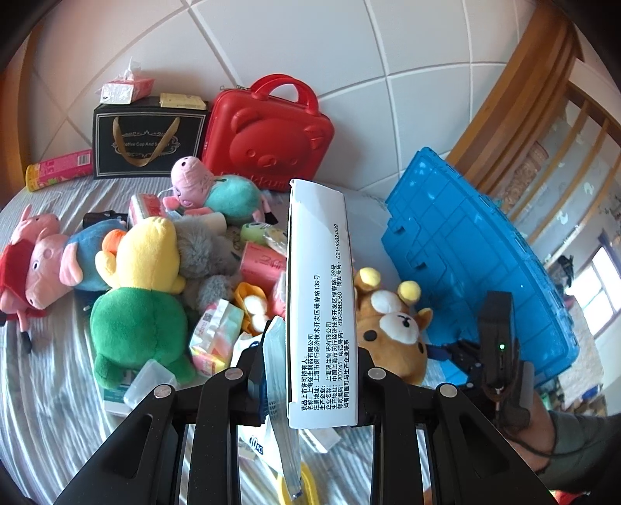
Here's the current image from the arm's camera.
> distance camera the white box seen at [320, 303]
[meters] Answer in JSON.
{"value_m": 0.082}
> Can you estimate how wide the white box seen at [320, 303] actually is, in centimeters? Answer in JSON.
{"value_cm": 2.4}
